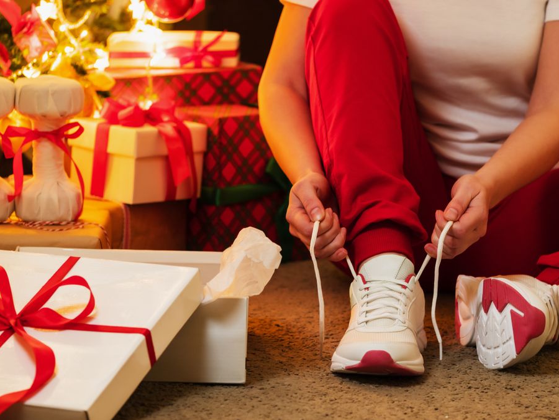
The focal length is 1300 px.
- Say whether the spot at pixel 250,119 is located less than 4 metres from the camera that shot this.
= yes
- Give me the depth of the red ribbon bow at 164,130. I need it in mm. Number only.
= 1932
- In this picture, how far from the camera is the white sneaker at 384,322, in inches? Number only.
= 58.1
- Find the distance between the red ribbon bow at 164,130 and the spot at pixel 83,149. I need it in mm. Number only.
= 144
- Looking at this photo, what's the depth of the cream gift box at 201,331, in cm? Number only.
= 145.1
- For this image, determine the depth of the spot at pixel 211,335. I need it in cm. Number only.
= 145.1
